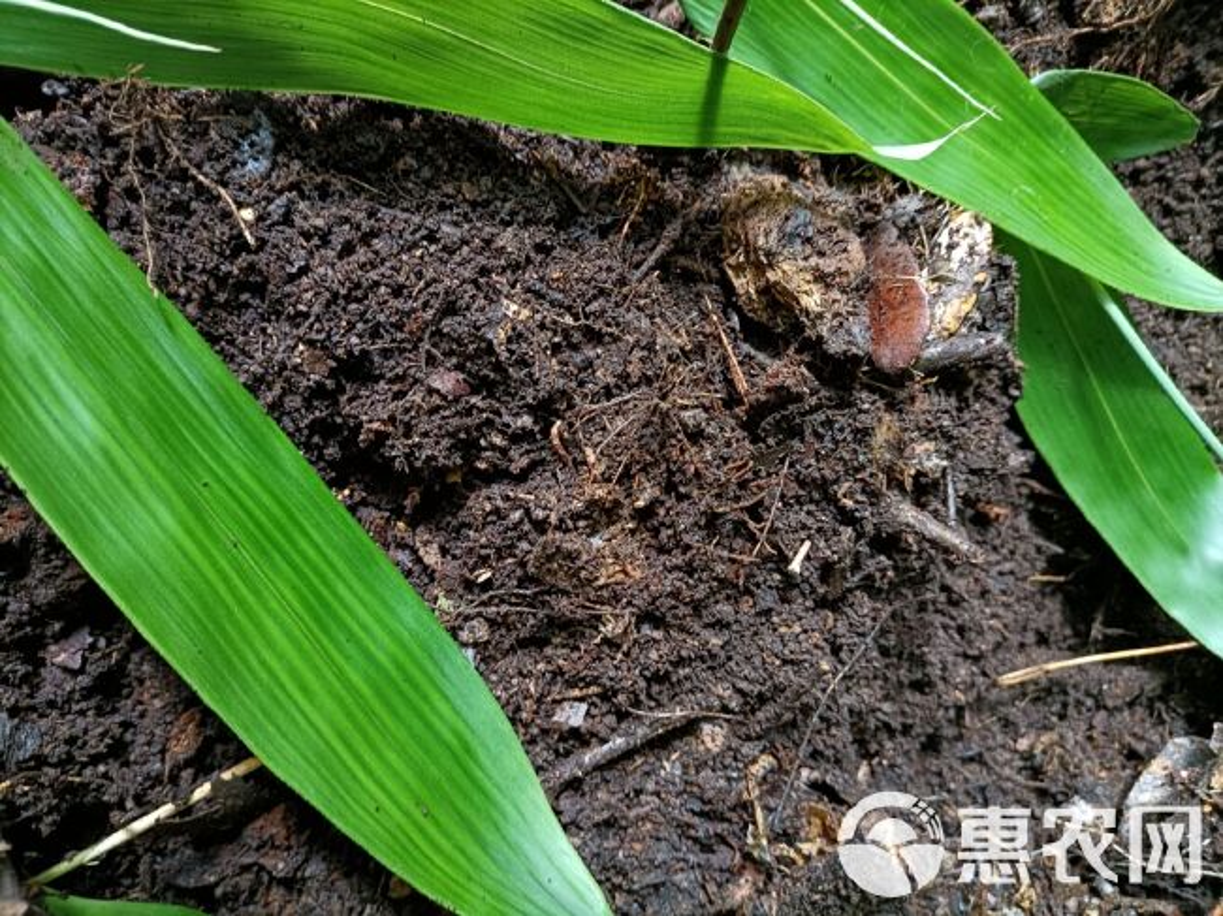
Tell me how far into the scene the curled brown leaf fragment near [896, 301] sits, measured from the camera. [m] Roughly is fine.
0.24 metres.
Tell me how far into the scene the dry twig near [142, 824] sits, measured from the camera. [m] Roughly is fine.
0.21 metres.
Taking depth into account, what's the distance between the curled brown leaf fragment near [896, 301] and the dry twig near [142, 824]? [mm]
211 millimetres.
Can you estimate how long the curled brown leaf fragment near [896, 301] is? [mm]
36 millimetres.
